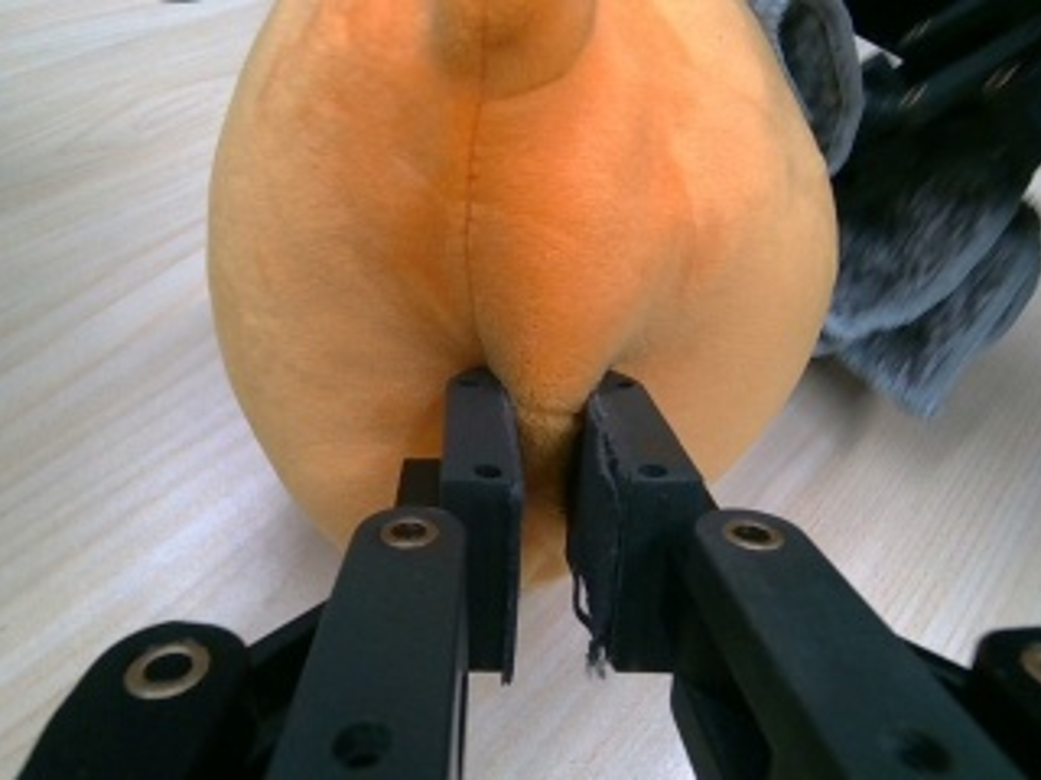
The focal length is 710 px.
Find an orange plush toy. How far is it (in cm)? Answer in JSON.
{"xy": [522, 196], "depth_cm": 8.2}
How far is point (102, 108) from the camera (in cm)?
25.2
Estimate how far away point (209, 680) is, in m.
0.057
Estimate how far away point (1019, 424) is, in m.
0.226
